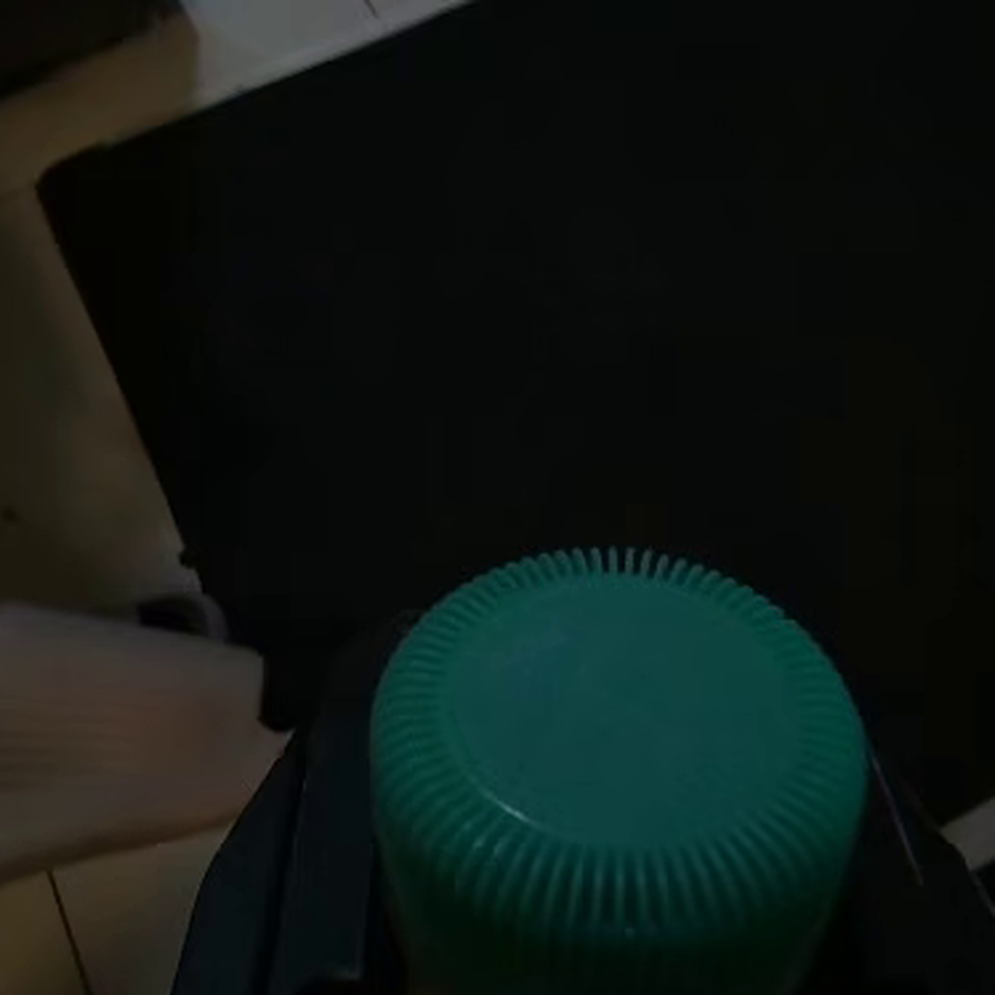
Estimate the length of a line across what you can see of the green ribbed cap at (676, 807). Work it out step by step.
Actual size ≈ 2.9 cm
Edge pixels: (376, 807), (860, 807)
Size in pixels = 860 - 376 = 484 px
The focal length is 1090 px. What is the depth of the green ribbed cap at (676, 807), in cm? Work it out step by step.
Distance = focal length · actual size / size in pixels = 1090 · 2.9 / 484 = 6.5 cm
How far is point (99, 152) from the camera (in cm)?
105.3
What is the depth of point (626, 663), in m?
0.069
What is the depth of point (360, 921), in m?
0.070
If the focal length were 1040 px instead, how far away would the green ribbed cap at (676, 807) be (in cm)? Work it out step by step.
Distance = focal length · actual size / size in pixels = 1040 · 2.9 / 484 = 6.2 cm
